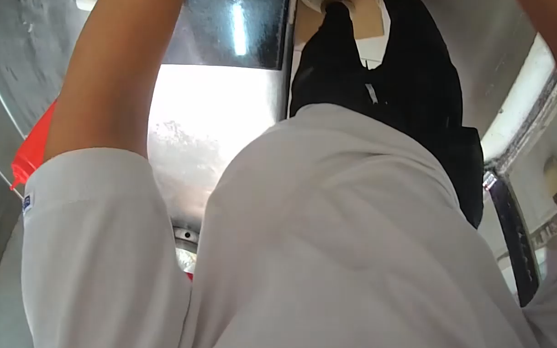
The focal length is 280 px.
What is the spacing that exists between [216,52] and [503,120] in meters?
0.590

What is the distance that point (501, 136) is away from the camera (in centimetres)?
48.3

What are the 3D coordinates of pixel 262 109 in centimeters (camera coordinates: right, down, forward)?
(-3.6, -14.2, 60.9)

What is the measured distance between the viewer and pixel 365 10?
106.9 cm

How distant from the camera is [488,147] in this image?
19.88 inches

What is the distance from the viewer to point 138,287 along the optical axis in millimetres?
122

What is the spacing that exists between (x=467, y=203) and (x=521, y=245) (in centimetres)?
30.0

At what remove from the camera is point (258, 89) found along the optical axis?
63.4cm

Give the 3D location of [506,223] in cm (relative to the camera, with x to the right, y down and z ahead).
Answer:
(53.1, 13.4, 49.1)

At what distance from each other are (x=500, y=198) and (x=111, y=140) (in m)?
0.745

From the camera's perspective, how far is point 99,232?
0.114 m

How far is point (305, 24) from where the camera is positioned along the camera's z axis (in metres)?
1.261

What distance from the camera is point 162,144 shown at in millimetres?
582

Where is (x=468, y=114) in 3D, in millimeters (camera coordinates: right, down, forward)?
(464, -134, 562)

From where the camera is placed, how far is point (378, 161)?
32.1cm
